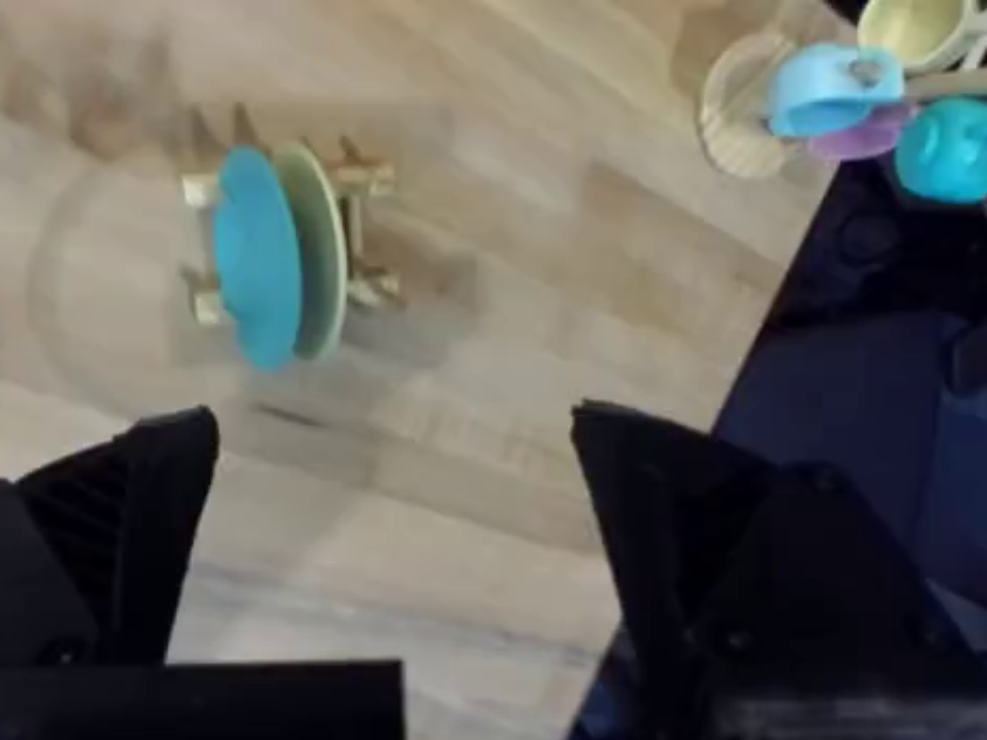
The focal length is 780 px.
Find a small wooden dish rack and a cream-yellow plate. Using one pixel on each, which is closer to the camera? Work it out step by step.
Small wooden dish rack: pixel (371, 175), depth ≈ 46.7 cm
Cream-yellow plate: pixel (322, 247), depth ≈ 37.5 cm
Depths: 37.5 < 46.7
Closer: cream-yellow plate
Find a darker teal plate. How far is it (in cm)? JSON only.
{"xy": [256, 256], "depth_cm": 40.7}
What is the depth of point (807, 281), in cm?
175.0
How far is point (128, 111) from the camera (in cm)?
42.7
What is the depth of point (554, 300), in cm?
55.2
